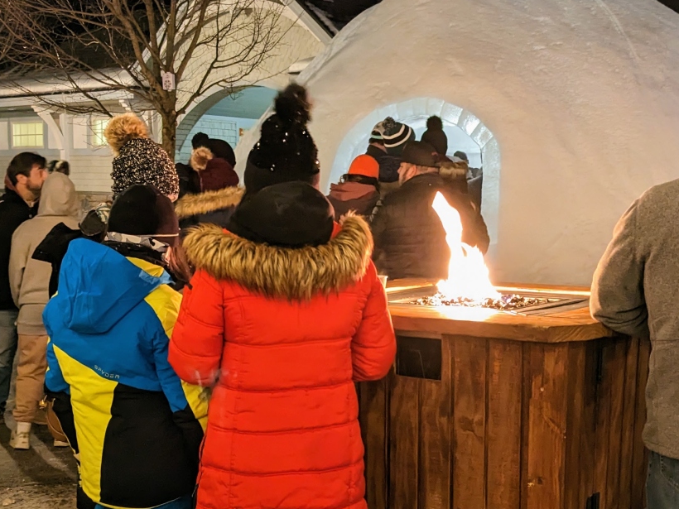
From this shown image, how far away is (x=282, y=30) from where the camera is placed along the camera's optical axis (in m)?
12.4

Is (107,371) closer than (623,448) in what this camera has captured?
Yes

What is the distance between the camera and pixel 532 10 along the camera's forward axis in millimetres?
6499

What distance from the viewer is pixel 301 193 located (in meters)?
2.52

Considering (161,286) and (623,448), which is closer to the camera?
(161,286)

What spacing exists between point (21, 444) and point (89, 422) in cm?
237

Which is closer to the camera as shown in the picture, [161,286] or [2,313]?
[161,286]

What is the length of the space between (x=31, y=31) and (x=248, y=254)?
7734 millimetres

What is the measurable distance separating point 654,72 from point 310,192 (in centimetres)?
470

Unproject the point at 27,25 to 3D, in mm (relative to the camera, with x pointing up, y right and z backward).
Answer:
(2769, -3763, -9106)

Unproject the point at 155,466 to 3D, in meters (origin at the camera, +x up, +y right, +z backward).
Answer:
(-0.77, -0.67, -2.75)

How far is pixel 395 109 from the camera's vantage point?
21.1ft

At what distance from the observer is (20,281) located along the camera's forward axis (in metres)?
4.75

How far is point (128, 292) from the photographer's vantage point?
2654 mm

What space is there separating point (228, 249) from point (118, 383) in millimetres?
695

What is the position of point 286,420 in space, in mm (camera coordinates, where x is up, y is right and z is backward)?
(-555, -177, -2567)

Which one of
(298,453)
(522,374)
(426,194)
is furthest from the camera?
(426,194)

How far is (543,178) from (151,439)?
3.98 m

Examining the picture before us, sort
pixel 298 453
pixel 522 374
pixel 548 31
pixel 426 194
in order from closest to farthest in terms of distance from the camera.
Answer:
1. pixel 298 453
2. pixel 522 374
3. pixel 426 194
4. pixel 548 31

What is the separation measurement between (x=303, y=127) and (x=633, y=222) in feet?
4.83

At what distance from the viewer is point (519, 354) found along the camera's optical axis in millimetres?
3110

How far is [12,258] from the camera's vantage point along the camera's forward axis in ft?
15.6

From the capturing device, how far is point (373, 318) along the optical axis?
2.70 metres
